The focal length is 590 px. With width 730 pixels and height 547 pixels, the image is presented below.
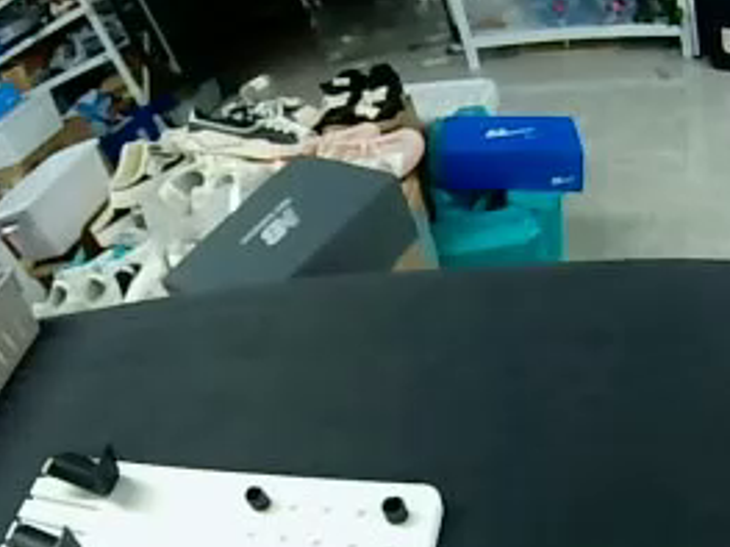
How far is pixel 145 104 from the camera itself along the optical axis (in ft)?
11.059

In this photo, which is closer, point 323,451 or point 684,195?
point 323,451

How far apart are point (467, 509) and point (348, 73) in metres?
1.303

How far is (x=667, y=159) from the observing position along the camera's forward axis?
1.873 metres

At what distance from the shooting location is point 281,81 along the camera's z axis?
360.3 cm

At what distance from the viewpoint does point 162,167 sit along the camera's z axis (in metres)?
1.194

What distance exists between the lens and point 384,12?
12.305ft

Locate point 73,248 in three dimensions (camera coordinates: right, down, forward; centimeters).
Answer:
(-91.5, -11.0, 170.7)

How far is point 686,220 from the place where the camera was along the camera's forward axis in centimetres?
160.0

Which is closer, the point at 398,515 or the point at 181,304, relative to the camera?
the point at 398,515

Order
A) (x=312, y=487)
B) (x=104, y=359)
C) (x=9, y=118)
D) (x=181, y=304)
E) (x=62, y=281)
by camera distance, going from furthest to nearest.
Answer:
(x=9, y=118) > (x=62, y=281) > (x=181, y=304) > (x=104, y=359) > (x=312, y=487)

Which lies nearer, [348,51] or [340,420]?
[340,420]

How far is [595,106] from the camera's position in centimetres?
229.9

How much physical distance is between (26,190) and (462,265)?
1414mm

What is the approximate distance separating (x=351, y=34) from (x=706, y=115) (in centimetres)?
248.1

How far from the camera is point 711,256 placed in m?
1.458

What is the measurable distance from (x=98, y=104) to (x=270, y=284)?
3.273 m

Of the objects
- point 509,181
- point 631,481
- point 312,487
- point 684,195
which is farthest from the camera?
point 684,195

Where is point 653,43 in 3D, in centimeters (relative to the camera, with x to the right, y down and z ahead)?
(158.2, -131.2, 275.2)

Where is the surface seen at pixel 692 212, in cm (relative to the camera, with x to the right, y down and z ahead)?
(102.2, -23.7, 162.8)

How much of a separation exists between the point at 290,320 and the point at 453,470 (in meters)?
0.193

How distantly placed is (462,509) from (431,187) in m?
1.103

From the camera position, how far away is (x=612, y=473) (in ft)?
0.889
